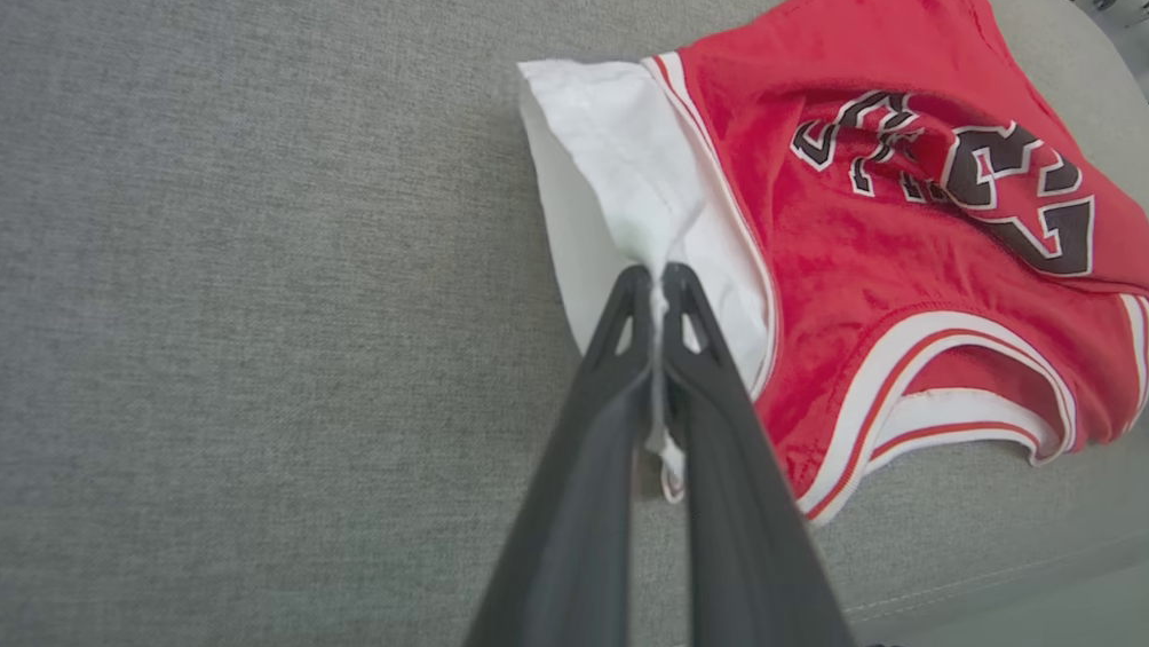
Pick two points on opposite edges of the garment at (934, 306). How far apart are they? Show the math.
True size ≈ 25.0 cm
Opposite edges: (733, 30), (1047, 460)
Size in pixels = √((1047 − 733)² + (460 − 30)²) = 532 px
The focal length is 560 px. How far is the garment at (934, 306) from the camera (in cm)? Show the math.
Distance = focal length × true size ÷ size in pixels = 560 × 25.0 ÷ 532 = 26.3 cm
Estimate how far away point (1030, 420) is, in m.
0.254
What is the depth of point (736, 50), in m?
0.238
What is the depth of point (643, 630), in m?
0.170
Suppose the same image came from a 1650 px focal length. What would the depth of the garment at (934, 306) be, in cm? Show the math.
Distance = focal length × true size ÷ size in pixels = 1650 × 25.0 ÷ 532 = 77.5 cm
